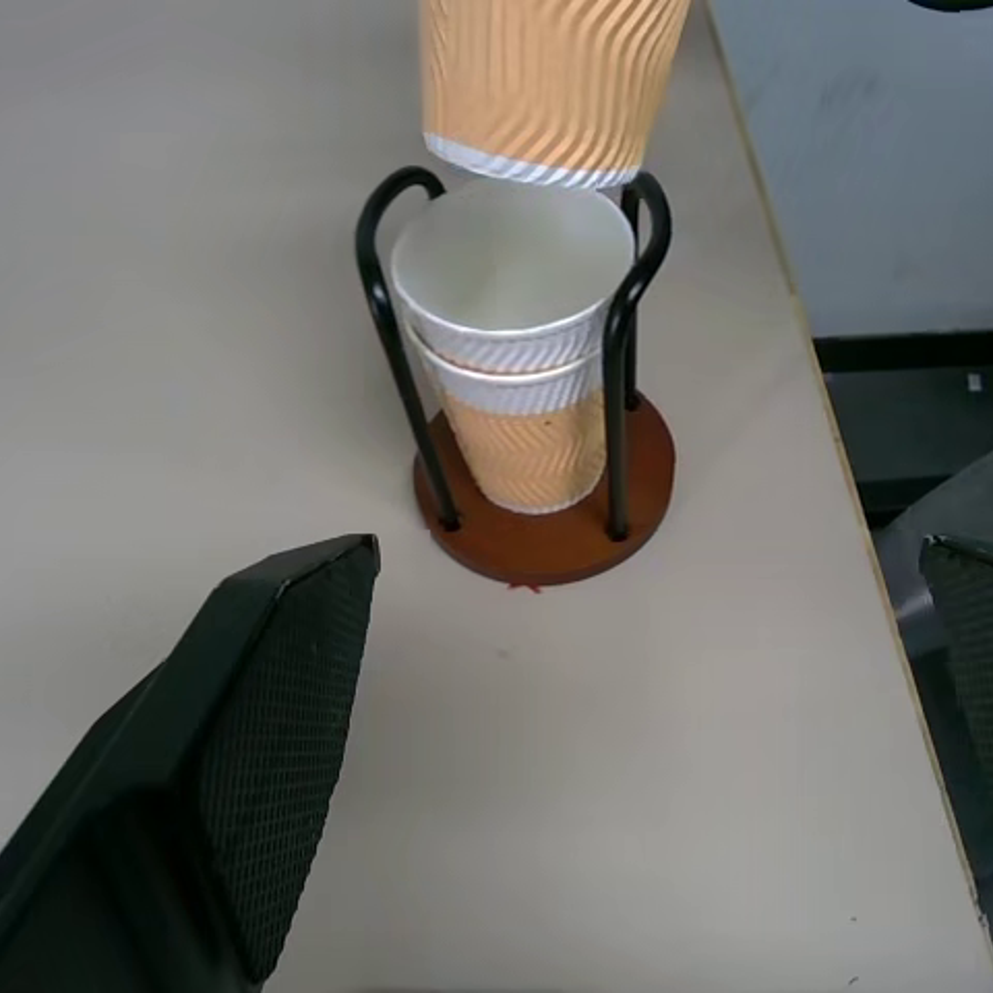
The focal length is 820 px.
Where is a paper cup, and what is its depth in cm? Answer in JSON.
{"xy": [543, 87], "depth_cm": 16.8}
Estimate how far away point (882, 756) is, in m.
0.261
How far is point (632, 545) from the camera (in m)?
0.302
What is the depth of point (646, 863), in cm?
24.7
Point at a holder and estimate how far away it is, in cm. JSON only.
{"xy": [565, 547], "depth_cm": 30.1}
